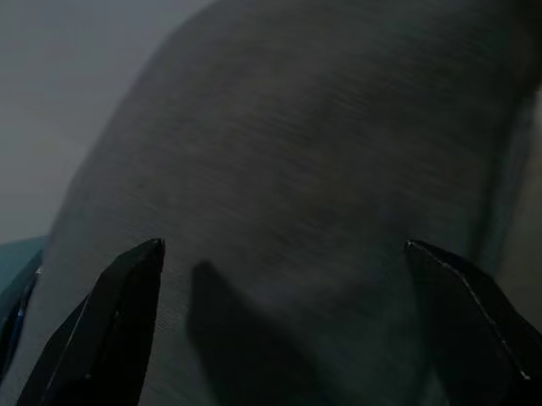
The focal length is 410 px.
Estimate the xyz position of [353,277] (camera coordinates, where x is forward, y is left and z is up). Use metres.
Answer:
(0.106, -0.021, -0.019)

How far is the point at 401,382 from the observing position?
0.100m

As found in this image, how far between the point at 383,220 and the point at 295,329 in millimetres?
37

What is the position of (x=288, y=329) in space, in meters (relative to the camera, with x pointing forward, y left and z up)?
(0.104, -0.004, -0.032)

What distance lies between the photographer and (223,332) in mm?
109

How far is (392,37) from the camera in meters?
0.120

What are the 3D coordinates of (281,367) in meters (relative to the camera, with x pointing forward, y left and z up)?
(0.105, -0.003, -0.042)

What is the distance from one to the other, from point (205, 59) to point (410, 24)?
2.93 inches

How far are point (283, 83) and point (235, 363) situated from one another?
0.273 feet

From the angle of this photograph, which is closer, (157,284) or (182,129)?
(157,284)

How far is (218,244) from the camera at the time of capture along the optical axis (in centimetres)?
12.3

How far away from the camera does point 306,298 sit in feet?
0.343

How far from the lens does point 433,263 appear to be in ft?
0.319

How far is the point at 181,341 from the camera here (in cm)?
11.0

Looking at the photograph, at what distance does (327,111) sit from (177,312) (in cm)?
7.1

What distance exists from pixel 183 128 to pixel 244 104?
0.084 feet

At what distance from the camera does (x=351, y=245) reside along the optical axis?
10.8 centimetres

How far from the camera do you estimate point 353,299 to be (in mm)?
105

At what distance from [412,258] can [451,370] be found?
28 mm
